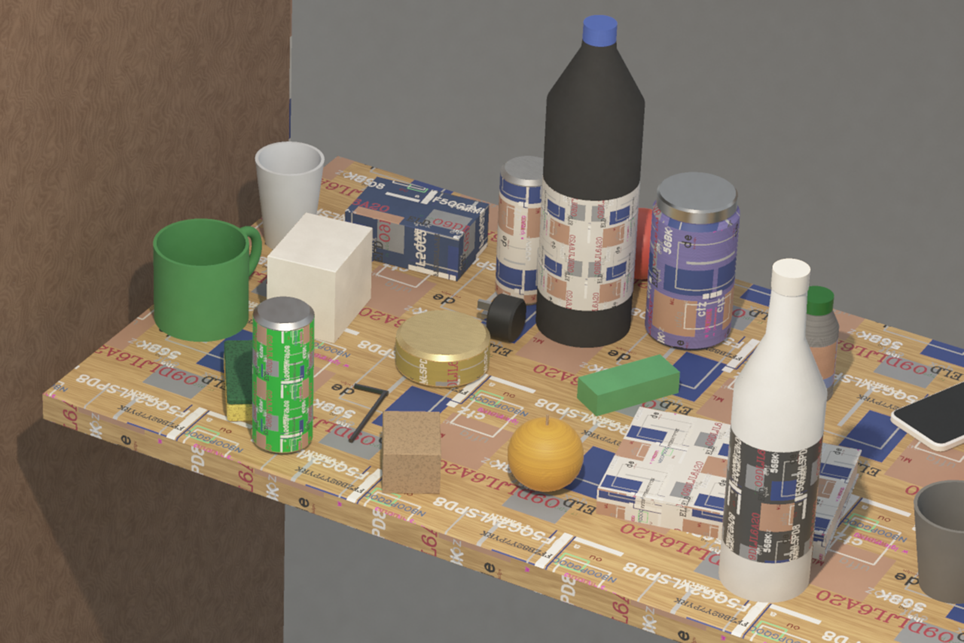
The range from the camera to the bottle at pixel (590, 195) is 350 cm.
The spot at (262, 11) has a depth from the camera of 378 cm.
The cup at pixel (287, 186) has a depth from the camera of 366 cm.
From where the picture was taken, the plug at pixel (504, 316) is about 357 cm away.
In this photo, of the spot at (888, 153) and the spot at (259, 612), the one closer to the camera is the spot at (259, 612).
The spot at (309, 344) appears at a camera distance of 337 cm.
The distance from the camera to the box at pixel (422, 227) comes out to 366 cm.
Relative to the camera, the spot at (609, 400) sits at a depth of 349 cm.
